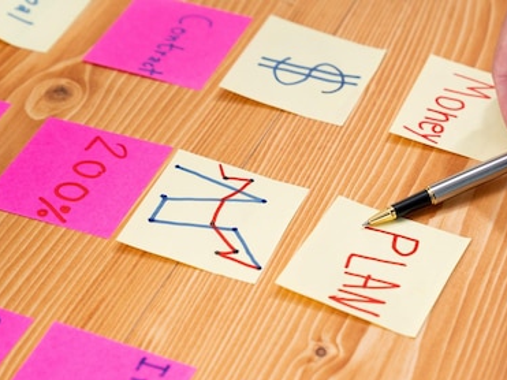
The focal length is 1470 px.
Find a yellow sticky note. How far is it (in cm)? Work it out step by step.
Pixel: (375, 267)
Opposite edges: (293, 259), (450, 275)
Size in the image = sqrt((450 - 293)^2 + (275 - 259)^2) = 158 px
Physical size ≈ 7.9 cm
Distance from the camera = focal length * physical size / size in the image = 1470 * 7.9 / 158 = 73.5 cm
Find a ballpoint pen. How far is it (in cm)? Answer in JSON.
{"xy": [476, 177], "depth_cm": 76.8}
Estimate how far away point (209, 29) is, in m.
0.869
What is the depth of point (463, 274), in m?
0.736
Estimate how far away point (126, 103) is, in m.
0.825
